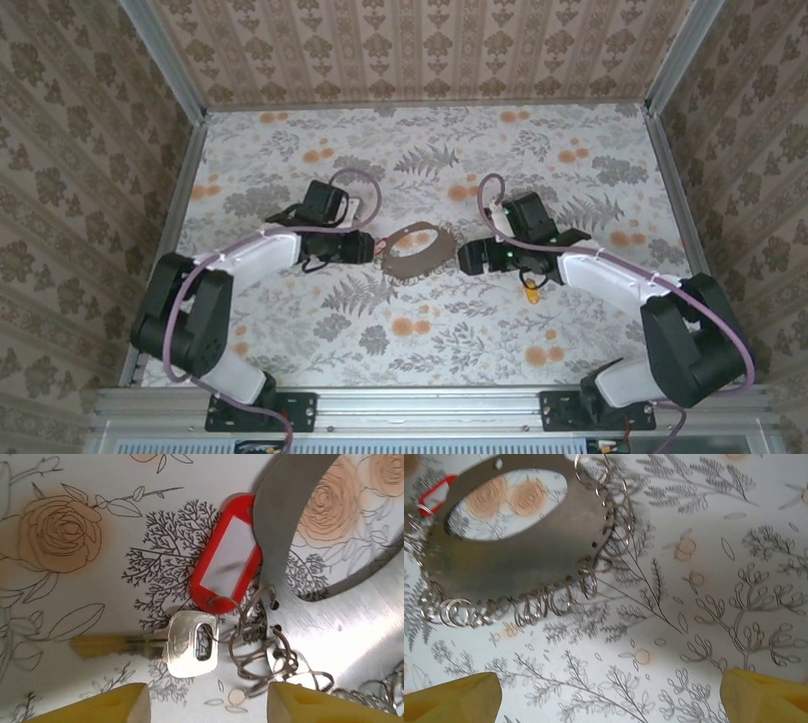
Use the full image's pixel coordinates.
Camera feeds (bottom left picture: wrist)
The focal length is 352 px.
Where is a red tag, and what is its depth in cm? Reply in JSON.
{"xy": [226, 554], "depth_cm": 13.6}
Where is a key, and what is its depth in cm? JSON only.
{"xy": [189, 643], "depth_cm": 13.2}
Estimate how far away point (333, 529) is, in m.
0.152
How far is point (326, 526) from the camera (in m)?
0.151
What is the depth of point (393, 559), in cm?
16.3
